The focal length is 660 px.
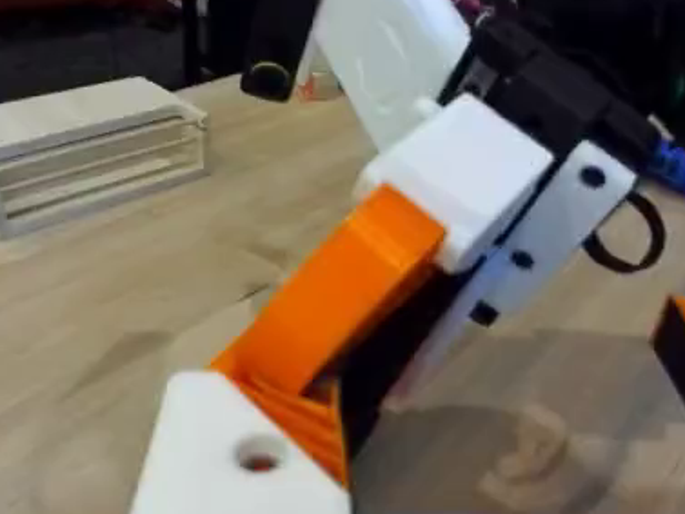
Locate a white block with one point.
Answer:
(68, 140)

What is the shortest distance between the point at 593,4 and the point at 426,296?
149 millimetres

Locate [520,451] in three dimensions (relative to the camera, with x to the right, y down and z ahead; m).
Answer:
(0.099, 0.108, 0.360)

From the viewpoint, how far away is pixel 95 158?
0.52 meters

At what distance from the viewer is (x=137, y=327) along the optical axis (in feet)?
1.36

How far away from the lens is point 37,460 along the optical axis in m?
0.33

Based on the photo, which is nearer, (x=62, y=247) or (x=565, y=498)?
(x=565, y=498)

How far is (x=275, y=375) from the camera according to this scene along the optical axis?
0.15 metres

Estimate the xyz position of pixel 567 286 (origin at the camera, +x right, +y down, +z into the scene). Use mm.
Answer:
(170, 22, 495)

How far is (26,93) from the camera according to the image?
279.3 cm

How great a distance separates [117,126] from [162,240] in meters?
0.11

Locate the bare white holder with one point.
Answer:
(238, 476)

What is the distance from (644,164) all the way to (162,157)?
44.5cm

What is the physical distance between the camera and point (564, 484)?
0.34 meters

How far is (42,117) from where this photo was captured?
20.76 inches

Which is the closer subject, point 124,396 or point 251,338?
point 251,338

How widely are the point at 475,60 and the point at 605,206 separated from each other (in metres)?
0.06

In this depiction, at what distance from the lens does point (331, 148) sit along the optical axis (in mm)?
651
